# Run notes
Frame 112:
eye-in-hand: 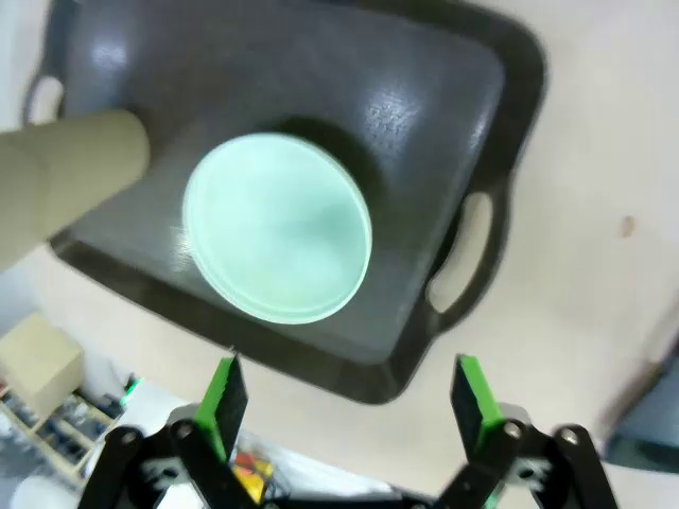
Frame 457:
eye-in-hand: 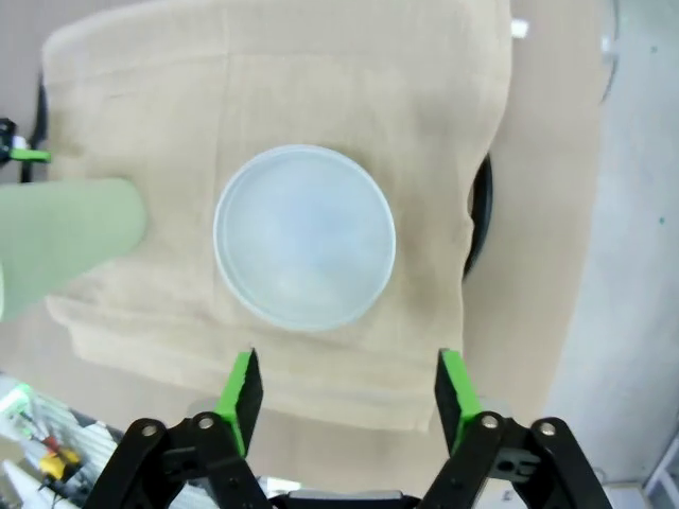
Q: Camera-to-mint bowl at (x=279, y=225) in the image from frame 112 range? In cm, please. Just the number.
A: 26.0
